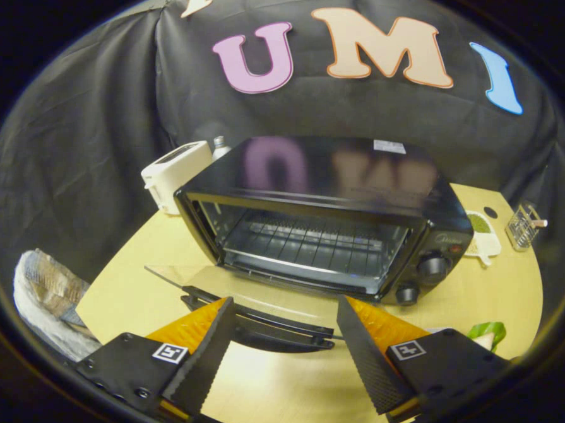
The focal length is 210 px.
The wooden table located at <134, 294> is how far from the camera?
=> 0.335 metres.
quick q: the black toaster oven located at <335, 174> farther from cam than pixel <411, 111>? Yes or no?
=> No.
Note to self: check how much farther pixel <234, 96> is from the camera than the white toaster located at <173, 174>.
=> 0.135 metres.
